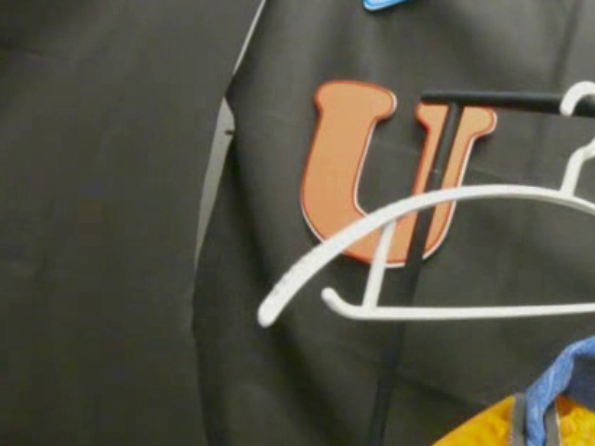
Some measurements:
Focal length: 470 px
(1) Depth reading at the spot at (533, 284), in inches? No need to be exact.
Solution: About 21 inches
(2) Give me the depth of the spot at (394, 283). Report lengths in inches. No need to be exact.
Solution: About 26 inches
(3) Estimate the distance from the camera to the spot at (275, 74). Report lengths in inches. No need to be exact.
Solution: About 31 inches
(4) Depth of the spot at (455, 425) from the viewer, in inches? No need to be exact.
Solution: About 23 inches
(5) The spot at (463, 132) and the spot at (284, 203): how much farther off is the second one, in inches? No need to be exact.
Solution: About 7 inches
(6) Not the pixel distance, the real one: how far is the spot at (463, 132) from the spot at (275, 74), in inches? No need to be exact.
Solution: About 14 inches
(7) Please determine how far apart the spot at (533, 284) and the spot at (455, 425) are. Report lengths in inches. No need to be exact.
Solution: About 10 inches
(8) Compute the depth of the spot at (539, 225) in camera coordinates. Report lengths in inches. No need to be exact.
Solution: About 21 inches
